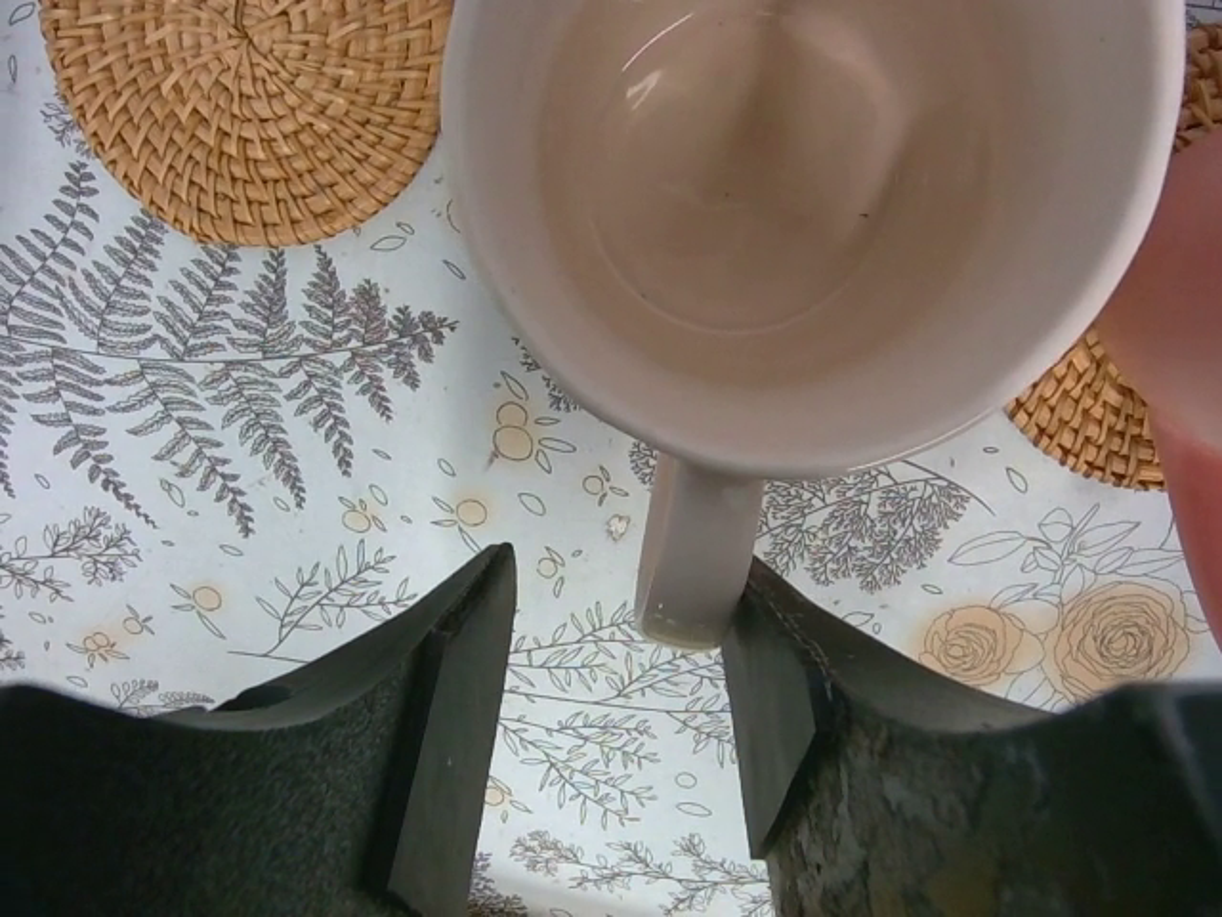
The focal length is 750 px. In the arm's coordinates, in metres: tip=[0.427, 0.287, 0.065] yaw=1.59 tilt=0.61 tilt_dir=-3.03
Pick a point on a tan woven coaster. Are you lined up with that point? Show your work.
Tan woven coaster: at (264, 123)
Spot straight below the gripper: (630, 480)
Error right in the picture ≈ -0.087 m
Error up in the picture ≈ 0.091 m
Picture right, in the arm's axes = (cos(yaw), sin(yaw)) = (cos(1.59), sin(1.59)) = (-0.019, 1.000)
Picture up, in the arm's axes = (-sin(yaw), cos(yaw)) = (-1.000, -0.019)
Move = error right · picture right + error up · picture up = -0.087 · (-0.019, 1.000) + 0.091 · (-1.000, -0.019) = (-0.089, -0.089) m
Target = tip + move = (0.427, 0.287) + (-0.089, -0.089) = (0.338, 0.198) m
Length of the move = √((-0.089)² + (-0.089)²) = 0.126 m
Lined up (within 0.02 m)? 0.126 ≥ 0.02, so no
